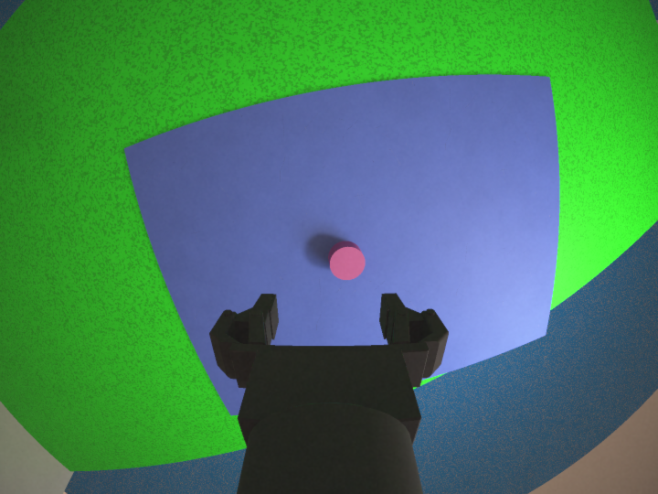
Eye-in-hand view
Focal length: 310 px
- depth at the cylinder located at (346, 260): 35.8cm.
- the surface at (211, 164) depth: 33.1cm.
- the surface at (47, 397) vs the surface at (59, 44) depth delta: 18.8cm.
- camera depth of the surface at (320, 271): 38.4cm.
